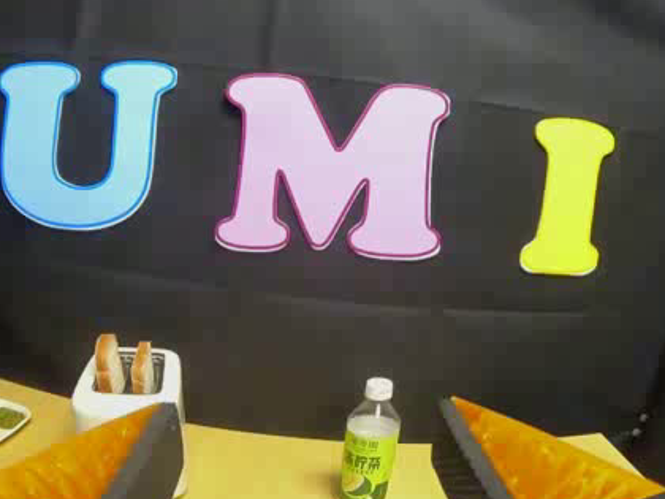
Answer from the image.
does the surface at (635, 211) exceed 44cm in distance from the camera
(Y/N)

Y.

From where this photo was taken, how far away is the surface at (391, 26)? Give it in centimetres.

77.1cm.

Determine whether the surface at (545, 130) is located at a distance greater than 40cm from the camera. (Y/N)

Y.

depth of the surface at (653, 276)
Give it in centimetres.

85.8cm.

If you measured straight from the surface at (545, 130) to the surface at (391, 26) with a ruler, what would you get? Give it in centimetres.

32.9cm.

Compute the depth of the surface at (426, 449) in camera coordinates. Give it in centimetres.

74.7cm.

